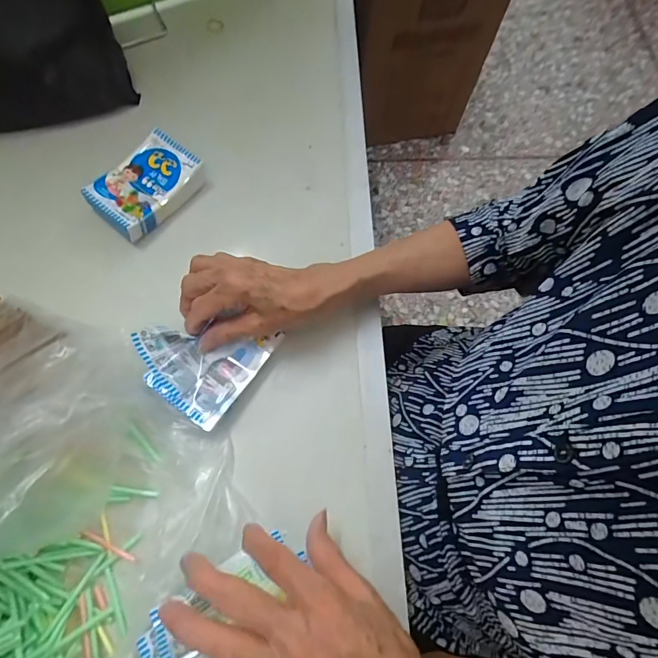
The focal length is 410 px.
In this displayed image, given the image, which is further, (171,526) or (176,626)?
(171,526)

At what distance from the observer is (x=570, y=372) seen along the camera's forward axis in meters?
0.26

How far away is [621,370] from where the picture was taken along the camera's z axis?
0.22 meters

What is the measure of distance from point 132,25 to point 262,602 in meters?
0.65

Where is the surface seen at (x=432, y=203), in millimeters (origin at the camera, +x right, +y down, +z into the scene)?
(307, -374, 1227)

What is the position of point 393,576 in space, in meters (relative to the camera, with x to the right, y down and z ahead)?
(0.052, 0.200, 0.333)

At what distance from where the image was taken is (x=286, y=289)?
1.104 feet

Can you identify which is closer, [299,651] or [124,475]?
[299,651]

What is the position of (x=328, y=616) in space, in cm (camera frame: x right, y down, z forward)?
(0.0, 16.1, 23.1)

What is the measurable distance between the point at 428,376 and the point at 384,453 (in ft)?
0.37

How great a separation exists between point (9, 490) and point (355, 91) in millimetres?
510

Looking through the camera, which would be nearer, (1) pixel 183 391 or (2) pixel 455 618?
(1) pixel 183 391

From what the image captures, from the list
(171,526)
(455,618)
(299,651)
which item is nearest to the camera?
(299,651)

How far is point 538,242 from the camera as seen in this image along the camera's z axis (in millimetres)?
340

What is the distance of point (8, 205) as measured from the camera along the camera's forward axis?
1.593 feet

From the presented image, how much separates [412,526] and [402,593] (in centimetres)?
7.1

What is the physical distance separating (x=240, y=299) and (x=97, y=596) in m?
0.25

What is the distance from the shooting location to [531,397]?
10.76 inches

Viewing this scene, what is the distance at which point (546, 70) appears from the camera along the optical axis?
1437mm

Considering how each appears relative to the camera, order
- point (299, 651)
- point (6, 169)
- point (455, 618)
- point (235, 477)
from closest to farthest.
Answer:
1. point (299, 651)
2. point (235, 477)
3. point (455, 618)
4. point (6, 169)

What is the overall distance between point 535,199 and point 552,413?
0.19 m

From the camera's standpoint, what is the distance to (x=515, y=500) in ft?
0.89

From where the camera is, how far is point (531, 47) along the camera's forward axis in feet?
4.79
